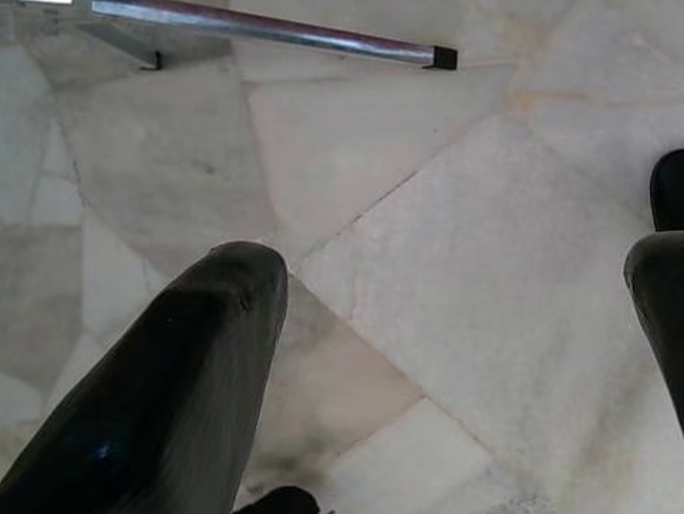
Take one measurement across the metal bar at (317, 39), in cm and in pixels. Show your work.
True size: about 35.0 cm
Edges: (92, 0), (456, 63)
Apparent size = sqrt((456 - 92)^2 + (63 - 0)^2) = 369 px
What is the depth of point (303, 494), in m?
0.740
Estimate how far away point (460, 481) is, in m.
0.697
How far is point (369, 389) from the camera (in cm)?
71.7
